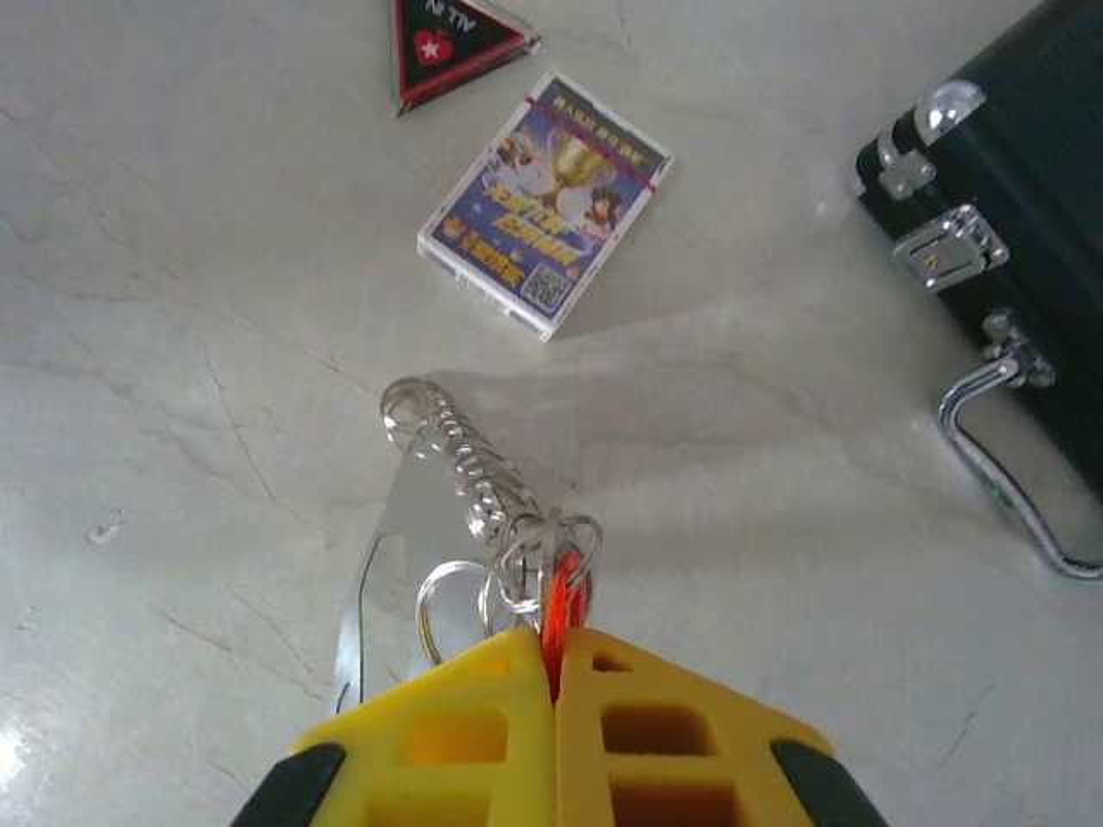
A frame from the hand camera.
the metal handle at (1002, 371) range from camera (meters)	0.267
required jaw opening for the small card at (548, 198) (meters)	0.058
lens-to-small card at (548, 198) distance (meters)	0.249
